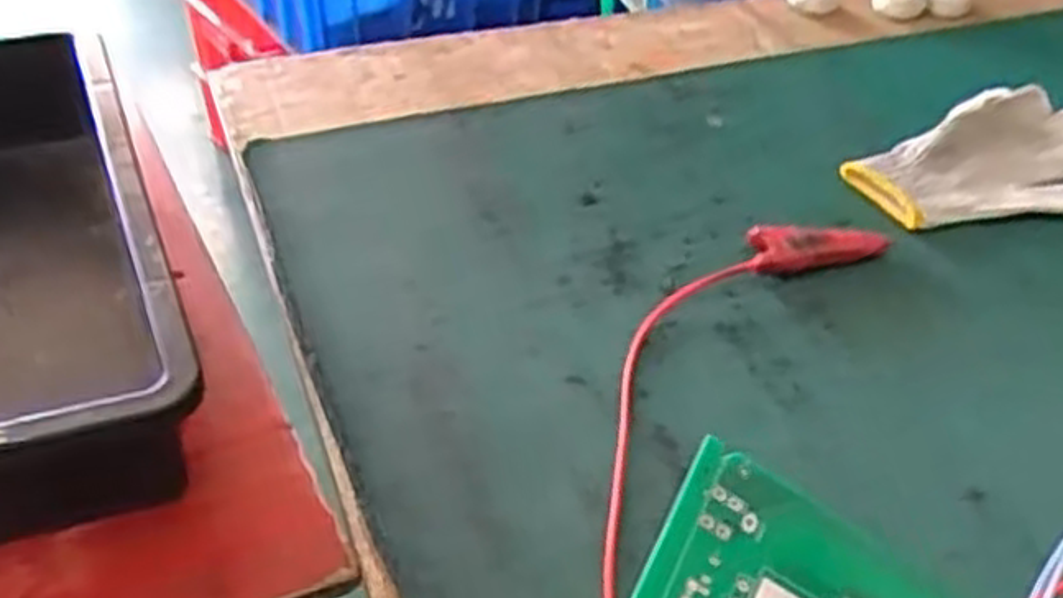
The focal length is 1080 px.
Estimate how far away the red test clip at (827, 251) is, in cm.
66.8
